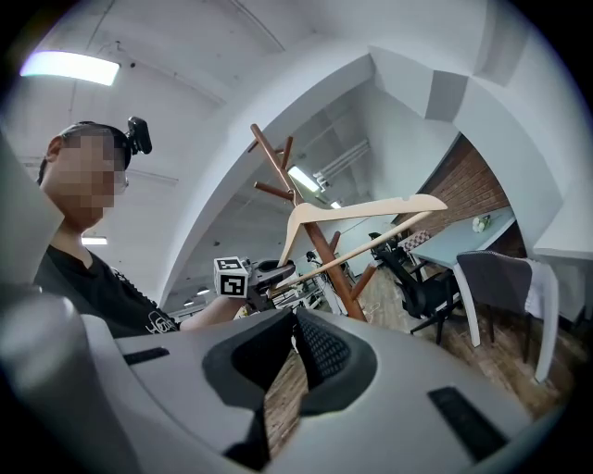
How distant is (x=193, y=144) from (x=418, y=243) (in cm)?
426.1

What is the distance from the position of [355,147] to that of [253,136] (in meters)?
2.153

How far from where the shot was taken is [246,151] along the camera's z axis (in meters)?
0.945

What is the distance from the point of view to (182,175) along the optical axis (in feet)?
5.509

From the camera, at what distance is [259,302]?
1.114 feet

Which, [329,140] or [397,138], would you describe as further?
[329,140]

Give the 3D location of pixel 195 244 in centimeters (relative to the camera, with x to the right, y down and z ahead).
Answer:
(-140.2, 10.2, 171.4)

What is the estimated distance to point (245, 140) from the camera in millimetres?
948

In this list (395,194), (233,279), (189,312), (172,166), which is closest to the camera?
(233,279)

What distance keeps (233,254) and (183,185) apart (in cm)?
307.5

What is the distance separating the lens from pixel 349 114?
1789 mm

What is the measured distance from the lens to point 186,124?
1250mm

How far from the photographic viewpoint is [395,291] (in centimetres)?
229.0

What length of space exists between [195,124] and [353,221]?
4.926 m

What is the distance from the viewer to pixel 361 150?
2337 millimetres

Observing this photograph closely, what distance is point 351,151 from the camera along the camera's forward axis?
2281mm

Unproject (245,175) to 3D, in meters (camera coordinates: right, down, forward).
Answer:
(-0.456, -0.551, 1.143)

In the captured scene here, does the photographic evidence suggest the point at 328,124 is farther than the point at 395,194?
No

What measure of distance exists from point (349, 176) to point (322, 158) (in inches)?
52.01

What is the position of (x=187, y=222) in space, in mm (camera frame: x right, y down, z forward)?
(-1340, -184, 1471)

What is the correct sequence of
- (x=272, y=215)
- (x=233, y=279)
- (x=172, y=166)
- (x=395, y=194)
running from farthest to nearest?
1. (x=272, y=215)
2. (x=395, y=194)
3. (x=172, y=166)
4. (x=233, y=279)

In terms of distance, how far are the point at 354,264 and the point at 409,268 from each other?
2276 millimetres

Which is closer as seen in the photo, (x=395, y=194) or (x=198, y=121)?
(x=198, y=121)
